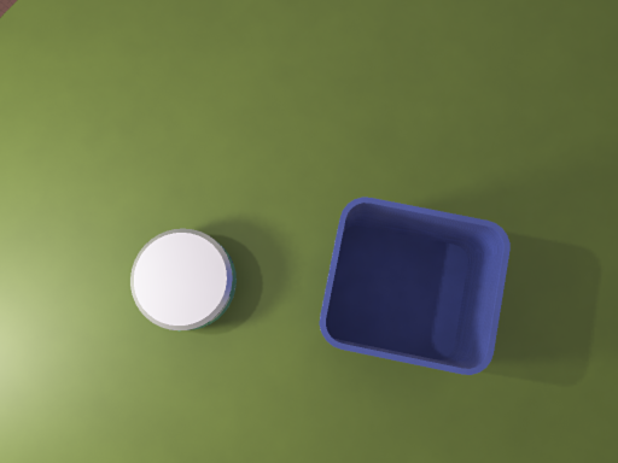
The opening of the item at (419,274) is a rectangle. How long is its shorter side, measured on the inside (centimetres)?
approximately 10 cm

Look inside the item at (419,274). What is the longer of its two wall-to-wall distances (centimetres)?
approximately 11 cm

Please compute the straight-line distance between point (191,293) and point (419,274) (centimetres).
approximately 20 cm

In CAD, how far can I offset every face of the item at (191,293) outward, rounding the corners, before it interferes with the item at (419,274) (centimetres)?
approximately 8 cm

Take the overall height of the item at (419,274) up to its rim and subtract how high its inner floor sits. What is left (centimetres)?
approximately 11 cm

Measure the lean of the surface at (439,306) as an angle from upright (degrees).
approximately 90°

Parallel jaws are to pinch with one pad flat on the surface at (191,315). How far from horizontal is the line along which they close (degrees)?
approximately 90°

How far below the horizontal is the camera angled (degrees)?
approximately 82°

